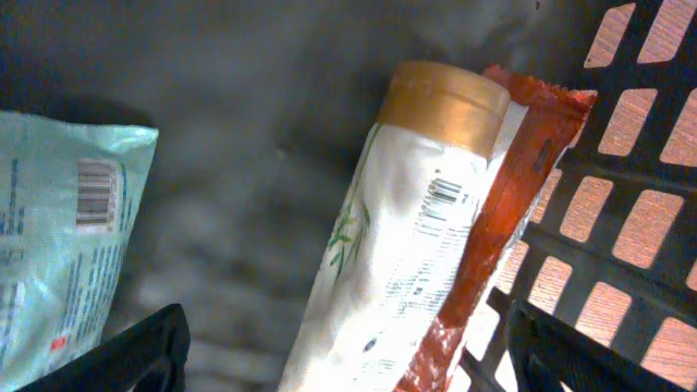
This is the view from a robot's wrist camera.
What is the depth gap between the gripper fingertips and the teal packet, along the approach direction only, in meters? 0.045 meters.
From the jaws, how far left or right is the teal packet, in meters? Left 0.097 meters.
